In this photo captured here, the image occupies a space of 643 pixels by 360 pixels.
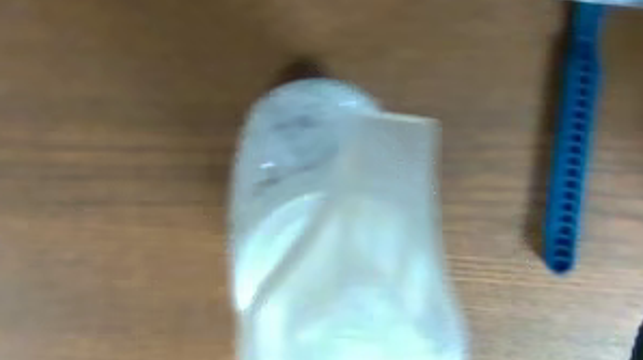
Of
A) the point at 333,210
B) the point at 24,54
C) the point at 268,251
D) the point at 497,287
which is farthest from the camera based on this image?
the point at 497,287

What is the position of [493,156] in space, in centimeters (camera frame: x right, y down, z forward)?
(6.6, -1.0, 27.4)

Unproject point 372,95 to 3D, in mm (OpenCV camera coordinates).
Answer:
(19, -33, 267)

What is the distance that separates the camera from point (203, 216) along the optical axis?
272 mm

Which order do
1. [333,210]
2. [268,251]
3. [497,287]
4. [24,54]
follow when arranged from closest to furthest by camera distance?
[333,210], [268,251], [24,54], [497,287]

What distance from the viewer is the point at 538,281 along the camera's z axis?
28.3 centimetres

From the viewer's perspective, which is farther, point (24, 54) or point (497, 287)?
point (497, 287)

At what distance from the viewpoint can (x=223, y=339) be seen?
281 mm

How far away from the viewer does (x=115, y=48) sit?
0.260m

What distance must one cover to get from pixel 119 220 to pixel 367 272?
183 millimetres

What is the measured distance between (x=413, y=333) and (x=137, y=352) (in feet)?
0.638

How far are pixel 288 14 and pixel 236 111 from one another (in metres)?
0.042

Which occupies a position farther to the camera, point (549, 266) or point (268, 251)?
point (549, 266)

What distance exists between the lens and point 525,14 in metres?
0.265

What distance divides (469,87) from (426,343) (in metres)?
0.172

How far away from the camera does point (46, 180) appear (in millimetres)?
267

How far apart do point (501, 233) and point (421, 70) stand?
72 millimetres

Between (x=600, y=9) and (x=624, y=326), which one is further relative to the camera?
(x=624, y=326)

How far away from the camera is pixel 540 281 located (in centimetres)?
28.3

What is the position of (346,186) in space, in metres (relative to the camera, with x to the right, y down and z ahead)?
(0.004, 0.001, 0.108)

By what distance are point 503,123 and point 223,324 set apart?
13.4 centimetres

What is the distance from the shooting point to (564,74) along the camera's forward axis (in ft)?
0.880

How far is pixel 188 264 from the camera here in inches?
10.84
